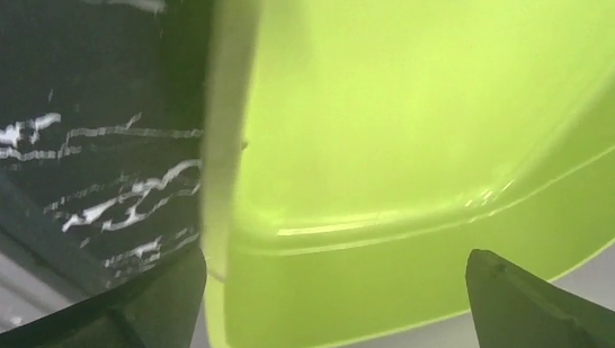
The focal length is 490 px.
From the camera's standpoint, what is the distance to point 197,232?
1.041 feet

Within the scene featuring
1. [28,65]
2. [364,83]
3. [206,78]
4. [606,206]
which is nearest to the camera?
[28,65]

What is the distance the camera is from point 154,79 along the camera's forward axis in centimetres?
21.3

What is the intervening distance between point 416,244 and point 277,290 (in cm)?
11.0

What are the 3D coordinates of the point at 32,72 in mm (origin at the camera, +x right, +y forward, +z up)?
(-105, 194, 38)

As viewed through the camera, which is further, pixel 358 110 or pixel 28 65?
pixel 358 110

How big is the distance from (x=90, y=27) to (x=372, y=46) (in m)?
0.117

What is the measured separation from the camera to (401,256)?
350mm

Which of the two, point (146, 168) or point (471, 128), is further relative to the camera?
point (471, 128)

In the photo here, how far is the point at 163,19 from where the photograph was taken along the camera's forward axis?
19.2cm

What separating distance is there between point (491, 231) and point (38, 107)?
30.4 cm

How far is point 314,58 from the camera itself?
222mm

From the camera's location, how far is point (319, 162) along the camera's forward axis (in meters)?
0.284

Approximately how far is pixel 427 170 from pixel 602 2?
0.138 m

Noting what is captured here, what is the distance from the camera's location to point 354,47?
22.5 centimetres

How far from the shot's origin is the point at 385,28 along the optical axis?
8.68 inches

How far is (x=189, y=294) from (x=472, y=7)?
17.9 cm

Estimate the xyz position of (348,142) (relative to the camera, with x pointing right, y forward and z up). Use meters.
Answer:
(0.024, 0.278, 0.018)

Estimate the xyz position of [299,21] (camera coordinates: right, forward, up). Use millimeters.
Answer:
(-3, 205, 63)

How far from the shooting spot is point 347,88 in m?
0.243

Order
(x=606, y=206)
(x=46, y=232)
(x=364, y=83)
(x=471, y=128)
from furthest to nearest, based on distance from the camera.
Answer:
(x=606, y=206) > (x=471, y=128) > (x=46, y=232) > (x=364, y=83)

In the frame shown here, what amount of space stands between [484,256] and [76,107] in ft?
0.574
